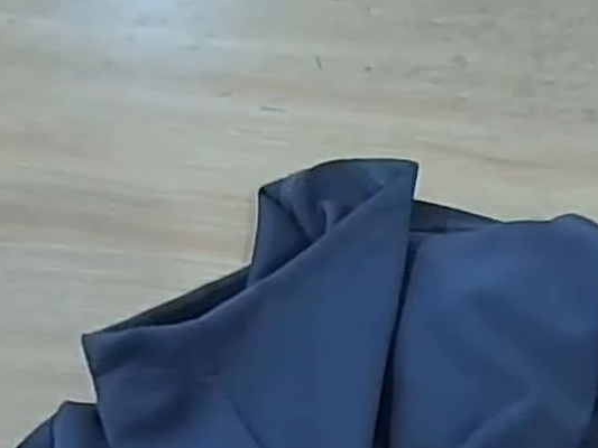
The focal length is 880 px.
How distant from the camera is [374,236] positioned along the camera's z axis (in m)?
0.400

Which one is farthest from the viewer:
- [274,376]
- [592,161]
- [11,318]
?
[592,161]

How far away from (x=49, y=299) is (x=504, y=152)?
0.838ft

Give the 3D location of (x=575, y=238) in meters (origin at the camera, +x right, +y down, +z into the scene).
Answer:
(0.132, 0.007, 0.414)

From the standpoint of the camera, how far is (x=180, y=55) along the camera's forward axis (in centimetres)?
55.1

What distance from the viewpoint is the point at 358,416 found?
13.38 inches

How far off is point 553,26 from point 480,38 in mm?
51

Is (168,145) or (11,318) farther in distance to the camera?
(168,145)

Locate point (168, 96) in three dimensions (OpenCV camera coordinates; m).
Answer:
(-0.076, -0.076, 0.530)

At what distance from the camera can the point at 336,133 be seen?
50.9 cm

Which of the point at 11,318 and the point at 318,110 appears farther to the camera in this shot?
the point at 318,110

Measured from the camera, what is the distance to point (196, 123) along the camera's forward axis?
0.518 m

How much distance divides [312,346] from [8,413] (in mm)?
154

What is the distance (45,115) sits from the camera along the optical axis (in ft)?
1.707

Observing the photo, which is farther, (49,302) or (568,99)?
(568,99)

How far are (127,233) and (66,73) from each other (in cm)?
12.3

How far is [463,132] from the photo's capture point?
1.660 feet

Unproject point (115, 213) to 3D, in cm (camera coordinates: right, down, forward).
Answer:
(-9.7, -0.6, 48.1)

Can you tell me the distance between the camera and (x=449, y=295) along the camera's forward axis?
0.386 metres

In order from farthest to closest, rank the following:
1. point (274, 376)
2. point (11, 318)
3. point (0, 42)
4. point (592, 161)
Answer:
point (0, 42), point (592, 161), point (11, 318), point (274, 376)

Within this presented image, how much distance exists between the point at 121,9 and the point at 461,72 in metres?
0.220

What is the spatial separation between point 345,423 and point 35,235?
0.709ft

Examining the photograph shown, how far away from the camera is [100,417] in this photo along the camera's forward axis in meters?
0.350
